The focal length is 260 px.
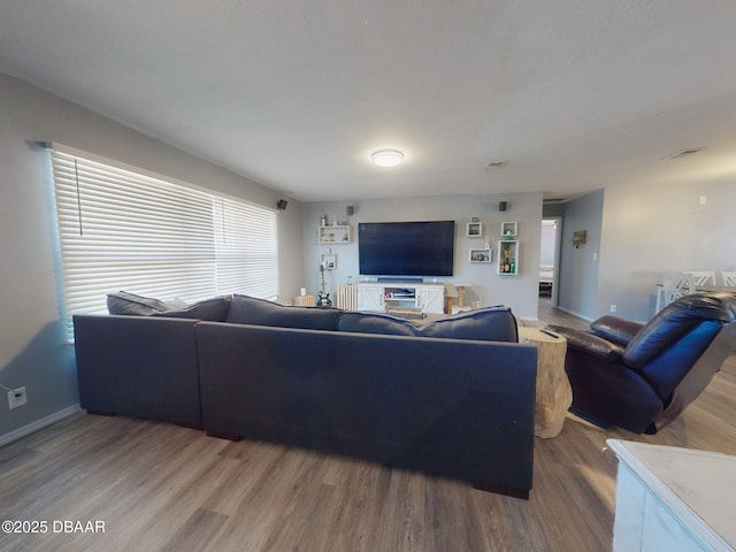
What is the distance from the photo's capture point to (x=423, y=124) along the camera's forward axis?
2.07m

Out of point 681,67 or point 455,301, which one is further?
point 455,301

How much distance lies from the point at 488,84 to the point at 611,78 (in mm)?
685

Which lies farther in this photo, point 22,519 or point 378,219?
point 378,219

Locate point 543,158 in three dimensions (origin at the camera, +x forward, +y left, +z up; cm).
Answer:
(274, -182, 122)

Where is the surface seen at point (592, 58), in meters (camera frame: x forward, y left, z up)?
(1.37, -1.17, 1.13)

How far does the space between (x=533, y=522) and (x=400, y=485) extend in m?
0.56

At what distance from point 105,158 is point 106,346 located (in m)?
1.40

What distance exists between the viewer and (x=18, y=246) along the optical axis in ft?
5.27

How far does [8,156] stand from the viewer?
1562 millimetres

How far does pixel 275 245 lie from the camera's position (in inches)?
168

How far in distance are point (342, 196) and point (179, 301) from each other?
9.90 ft

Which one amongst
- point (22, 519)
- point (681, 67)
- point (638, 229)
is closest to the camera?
point (22, 519)

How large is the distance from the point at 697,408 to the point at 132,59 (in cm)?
431

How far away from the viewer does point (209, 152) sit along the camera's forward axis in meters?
2.69

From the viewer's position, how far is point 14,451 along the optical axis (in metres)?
1.50

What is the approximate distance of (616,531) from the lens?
698 millimetres

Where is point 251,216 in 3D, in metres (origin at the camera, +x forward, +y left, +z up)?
(3.72, 1.64, 0.83)

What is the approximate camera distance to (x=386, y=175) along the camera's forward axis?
11.0ft

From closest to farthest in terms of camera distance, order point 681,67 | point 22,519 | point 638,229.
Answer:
1. point 22,519
2. point 681,67
3. point 638,229

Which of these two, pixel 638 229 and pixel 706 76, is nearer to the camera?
pixel 706 76

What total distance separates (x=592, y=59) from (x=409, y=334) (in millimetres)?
1717

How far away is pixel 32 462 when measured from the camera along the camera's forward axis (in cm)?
142
